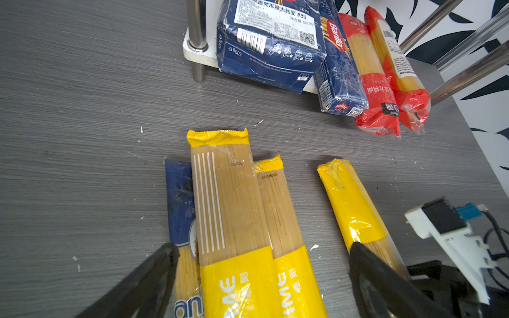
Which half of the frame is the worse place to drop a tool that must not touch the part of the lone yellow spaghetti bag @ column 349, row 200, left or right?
right
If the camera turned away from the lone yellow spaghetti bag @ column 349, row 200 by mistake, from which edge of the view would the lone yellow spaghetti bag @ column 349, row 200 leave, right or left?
right
